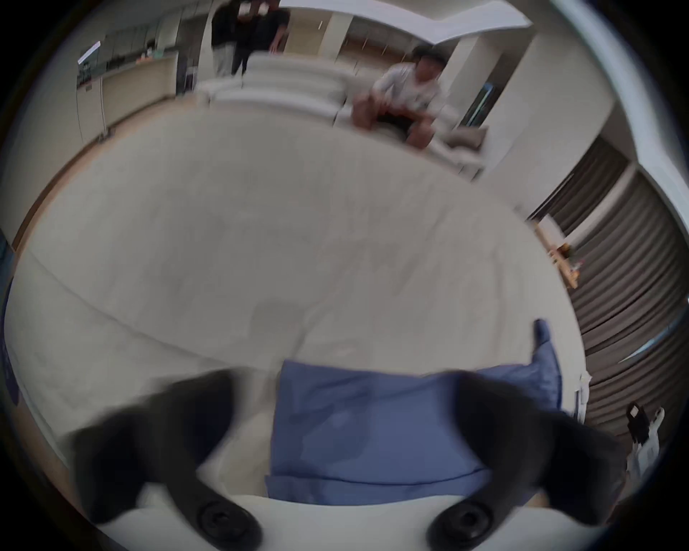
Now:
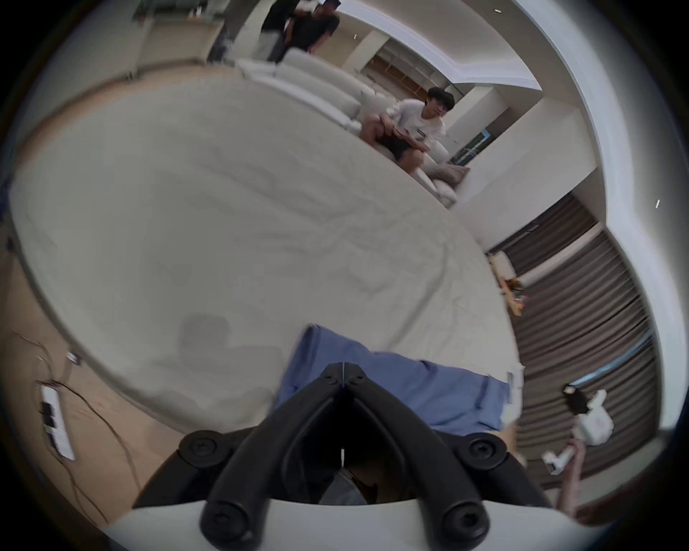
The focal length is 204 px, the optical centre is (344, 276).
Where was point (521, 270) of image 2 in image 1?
[567, 229]
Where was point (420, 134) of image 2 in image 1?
[419, 104]
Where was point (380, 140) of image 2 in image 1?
[378, 119]
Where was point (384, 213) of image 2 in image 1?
[393, 255]
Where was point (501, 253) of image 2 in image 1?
[545, 216]
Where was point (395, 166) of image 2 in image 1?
[402, 151]
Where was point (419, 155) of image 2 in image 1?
[427, 127]
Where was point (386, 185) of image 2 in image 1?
[392, 191]
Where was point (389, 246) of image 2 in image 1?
[406, 337]
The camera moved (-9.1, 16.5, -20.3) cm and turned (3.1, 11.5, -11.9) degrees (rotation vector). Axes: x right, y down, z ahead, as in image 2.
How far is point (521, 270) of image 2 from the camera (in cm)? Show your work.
Same point in image 1: (567, 229)
Lens distortion: too large to triangulate
Estimated depth ≈ 265.4 cm
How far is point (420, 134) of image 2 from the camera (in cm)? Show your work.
Same point in image 1: (419, 104)
Lens distortion: too large to triangulate
Estimated depth ≈ 140.4 cm
